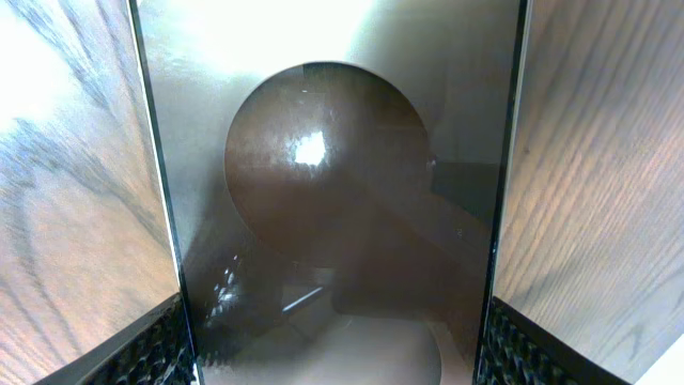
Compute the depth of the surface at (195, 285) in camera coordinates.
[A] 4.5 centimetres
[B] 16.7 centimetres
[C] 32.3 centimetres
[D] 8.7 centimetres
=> [D]
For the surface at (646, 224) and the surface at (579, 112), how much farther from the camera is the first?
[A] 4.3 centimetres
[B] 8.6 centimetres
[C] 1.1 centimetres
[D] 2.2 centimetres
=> [B]
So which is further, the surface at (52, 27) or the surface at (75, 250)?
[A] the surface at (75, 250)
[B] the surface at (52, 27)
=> [A]
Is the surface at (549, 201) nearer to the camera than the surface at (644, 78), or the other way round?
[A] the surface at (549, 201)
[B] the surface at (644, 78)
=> [B]
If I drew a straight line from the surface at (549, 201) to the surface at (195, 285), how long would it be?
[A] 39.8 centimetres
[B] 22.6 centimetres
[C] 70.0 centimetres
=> [B]
